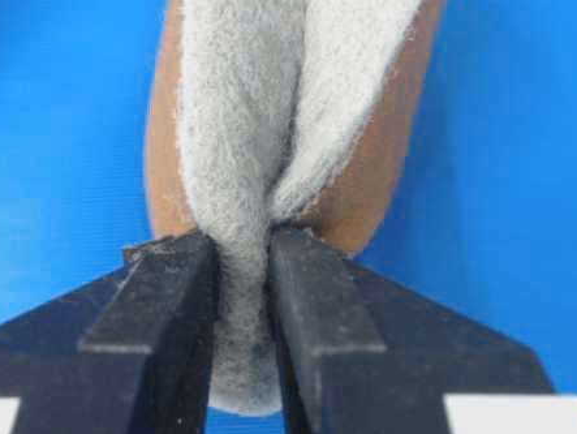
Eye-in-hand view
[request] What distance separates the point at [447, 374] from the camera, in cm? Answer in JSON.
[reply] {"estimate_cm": 8.1}
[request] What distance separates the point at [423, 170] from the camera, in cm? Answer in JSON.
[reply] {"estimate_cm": 17.6}
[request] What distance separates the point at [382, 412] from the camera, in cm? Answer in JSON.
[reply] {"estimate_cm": 7.6}
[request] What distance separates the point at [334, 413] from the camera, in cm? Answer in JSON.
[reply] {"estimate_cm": 7.6}
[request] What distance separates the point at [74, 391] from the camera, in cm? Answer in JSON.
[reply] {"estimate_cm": 7.7}
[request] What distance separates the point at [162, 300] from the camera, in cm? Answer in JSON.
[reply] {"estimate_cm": 10.4}
